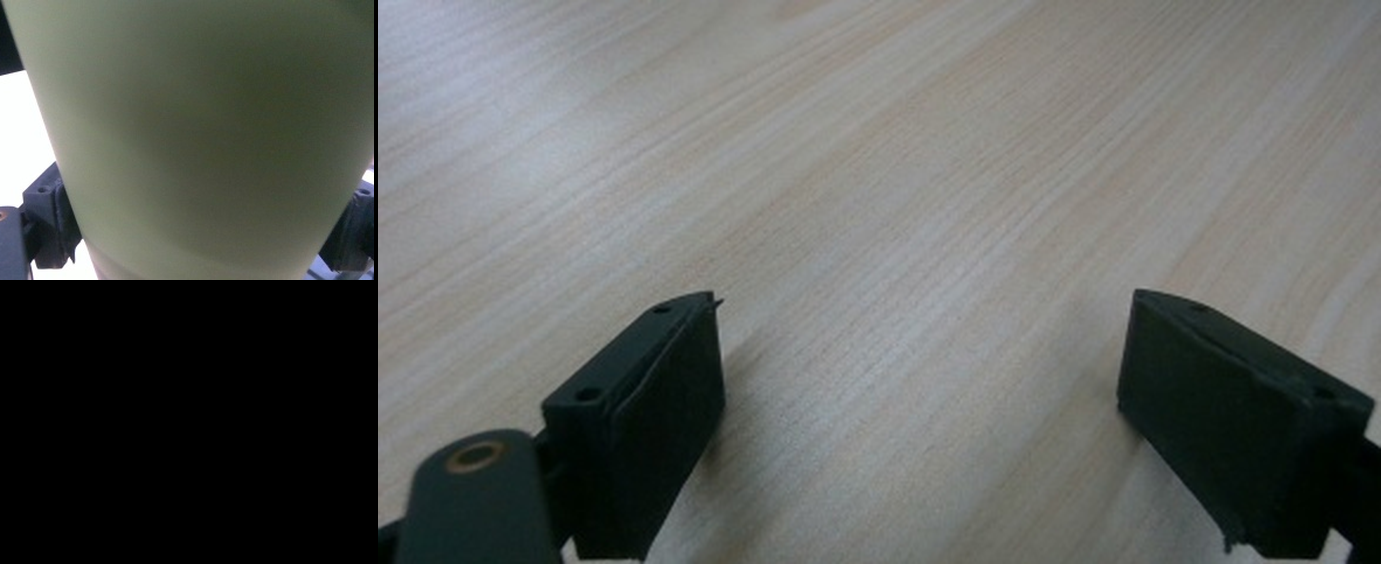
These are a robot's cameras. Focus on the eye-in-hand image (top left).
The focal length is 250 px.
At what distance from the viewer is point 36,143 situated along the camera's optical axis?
0.932 ft

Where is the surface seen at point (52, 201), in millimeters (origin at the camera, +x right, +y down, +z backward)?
(-36, 16, -65)

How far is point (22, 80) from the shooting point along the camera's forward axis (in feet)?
1.364

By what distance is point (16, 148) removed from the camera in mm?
272

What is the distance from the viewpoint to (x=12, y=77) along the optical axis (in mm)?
420

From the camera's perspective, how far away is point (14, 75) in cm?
43.0

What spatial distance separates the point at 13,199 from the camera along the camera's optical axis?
21.6cm

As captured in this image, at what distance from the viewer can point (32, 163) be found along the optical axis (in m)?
0.255

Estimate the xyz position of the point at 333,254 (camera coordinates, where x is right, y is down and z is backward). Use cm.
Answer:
(4.2, 3.3, -7.7)

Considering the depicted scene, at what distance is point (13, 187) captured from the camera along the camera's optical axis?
0.748 ft

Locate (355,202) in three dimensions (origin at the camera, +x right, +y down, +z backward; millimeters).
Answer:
(43, 16, -69)

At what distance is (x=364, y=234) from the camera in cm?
7.2
